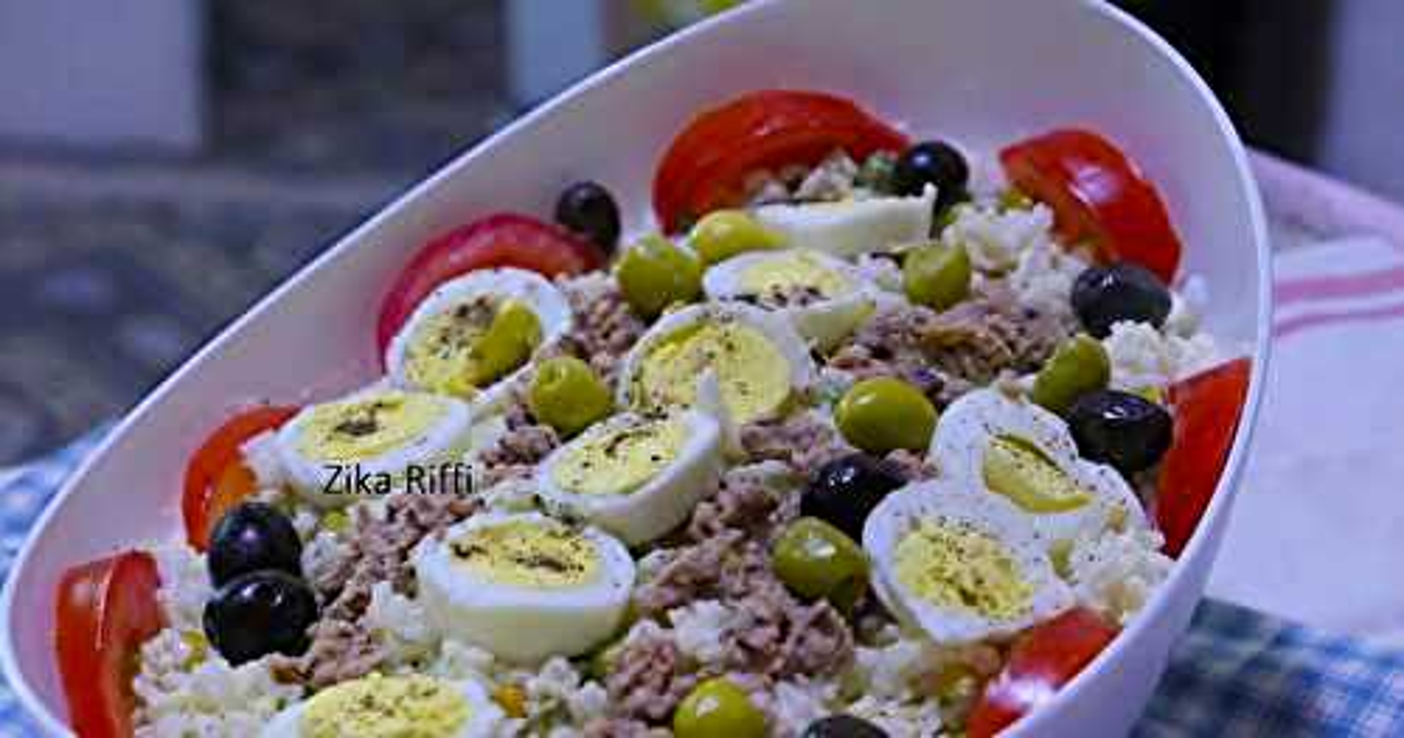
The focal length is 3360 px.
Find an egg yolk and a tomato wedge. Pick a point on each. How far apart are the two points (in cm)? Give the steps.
Egg yolk: pixel (725, 360), depth ≈ 78.0 cm
Tomato wedge: pixel (759, 147), depth ≈ 88.9 cm
Offset in the image plane ≈ 5.8 cm
Depth offset = 88.9 − 78.0 = 10.9 cm
Straight-line distance = √(offset in the image plane² + depth offset²) = √(5.8² + 10.9²) = 12.3 cm
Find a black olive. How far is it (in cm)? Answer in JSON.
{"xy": [259, 615], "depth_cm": 71.4}
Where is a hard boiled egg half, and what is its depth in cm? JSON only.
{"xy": [526, 585], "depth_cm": 69.9}
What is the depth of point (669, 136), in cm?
90.8
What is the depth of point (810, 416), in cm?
76.6
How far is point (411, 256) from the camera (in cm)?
85.8
